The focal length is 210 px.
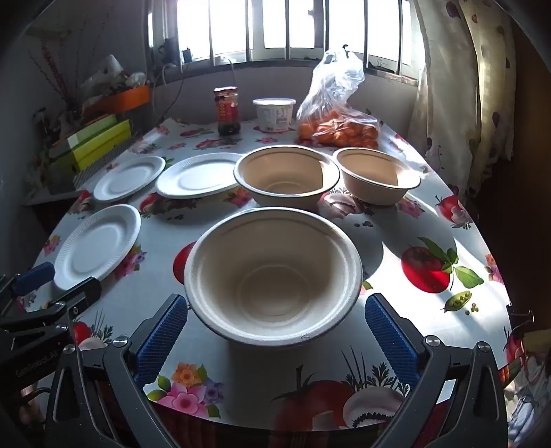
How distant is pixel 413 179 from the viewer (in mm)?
254

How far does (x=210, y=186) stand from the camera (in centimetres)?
31.5

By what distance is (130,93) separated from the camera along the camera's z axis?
534 millimetres

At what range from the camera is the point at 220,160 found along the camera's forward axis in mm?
393

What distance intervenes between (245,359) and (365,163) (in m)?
0.324

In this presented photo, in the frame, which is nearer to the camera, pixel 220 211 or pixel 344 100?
pixel 220 211

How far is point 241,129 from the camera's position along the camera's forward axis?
586 millimetres

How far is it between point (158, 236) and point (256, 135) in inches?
15.75

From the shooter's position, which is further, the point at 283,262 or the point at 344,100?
the point at 344,100

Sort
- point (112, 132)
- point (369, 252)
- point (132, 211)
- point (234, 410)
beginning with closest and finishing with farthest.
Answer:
point (234, 410) < point (369, 252) < point (132, 211) < point (112, 132)

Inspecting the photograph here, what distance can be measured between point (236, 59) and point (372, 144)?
602 millimetres

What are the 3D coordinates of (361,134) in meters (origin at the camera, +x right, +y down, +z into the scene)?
(0.195, -0.206, 0.428)

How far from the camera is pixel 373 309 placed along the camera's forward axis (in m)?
0.094

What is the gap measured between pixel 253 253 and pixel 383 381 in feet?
0.535

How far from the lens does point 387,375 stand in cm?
11.6

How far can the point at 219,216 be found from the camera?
0.270m

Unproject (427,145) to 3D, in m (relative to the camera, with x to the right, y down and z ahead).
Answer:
(0.436, -0.231, 0.472)

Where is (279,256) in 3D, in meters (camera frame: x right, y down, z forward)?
(0.004, 0.031, 0.204)

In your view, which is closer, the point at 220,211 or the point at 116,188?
the point at 220,211

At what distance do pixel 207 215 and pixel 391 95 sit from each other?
0.783m

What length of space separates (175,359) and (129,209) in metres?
0.241

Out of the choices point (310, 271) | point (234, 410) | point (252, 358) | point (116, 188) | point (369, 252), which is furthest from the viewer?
point (116, 188)

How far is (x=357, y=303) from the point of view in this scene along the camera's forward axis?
0.561 ft
